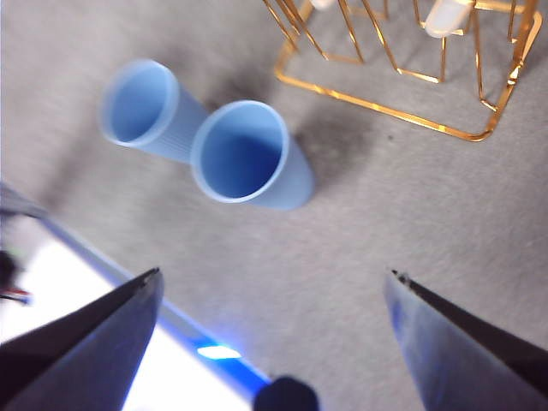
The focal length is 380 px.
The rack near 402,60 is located 31.6 cm from the end effector's fingertips.
